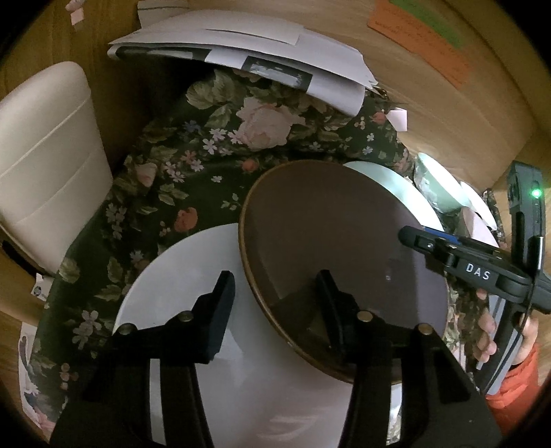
what is distance between the spot at pixel (367, 296) and the spot at pixel (381, 127)
Measure in cm. -> 18.4 cm.
what is distance between the spot at pixel (197, 243) and the spot at pixel (151, 150)
Measure in cm. -> 10.9 cm.
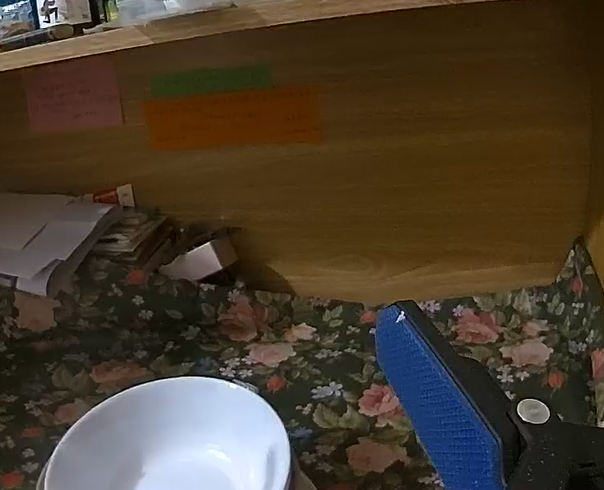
what is distance between the spot at pixel (458, 280) and the spot at pixel (507, 273)
Measure in cm. -> 6.2 cm.
what is distance between the spot at pixel (324, 199) and the spot at pixel (462, 308)
Measure in cm. -> 21.3 cm.
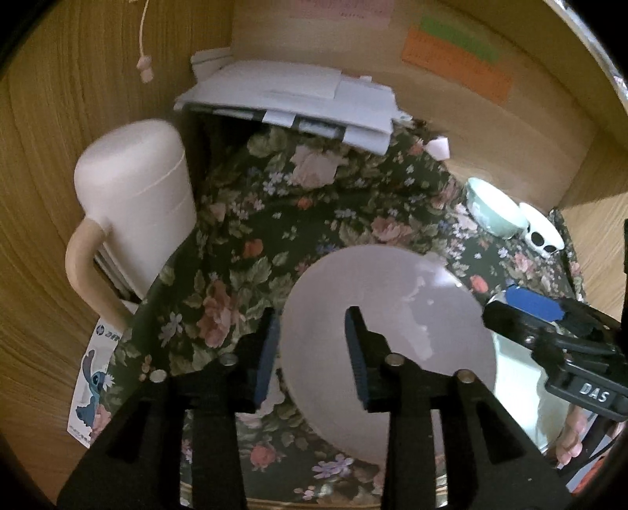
what is distance between the spot at pixel (499, 218) and the spot at pixel (353, 198)
Measure in cm. -> 24.3 cm.
what is distance between the spot at pixel (336, 269) and the spot at pixel (506, 224)
Measure in cm. -> 32.9 cm.
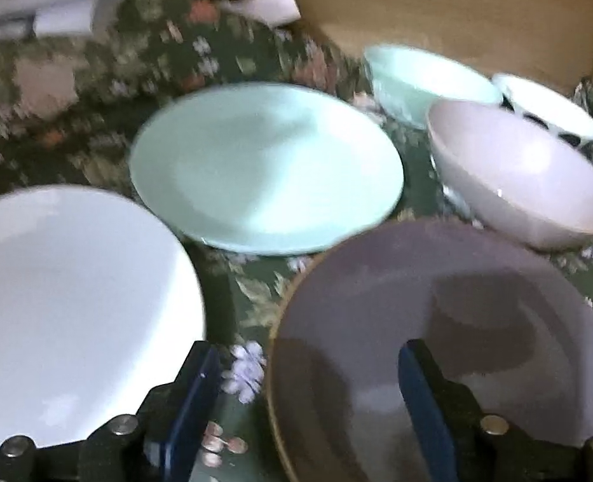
what is distance between the spot at pixel (290, 322) and the spot at pixel (314, 234)
Measure in cm. -> 7.1 cm.
what is distance between the spot at pixel (33, 121) and the spot at pixel (109, 292)
Measure in cm. -> 17.3 cm.
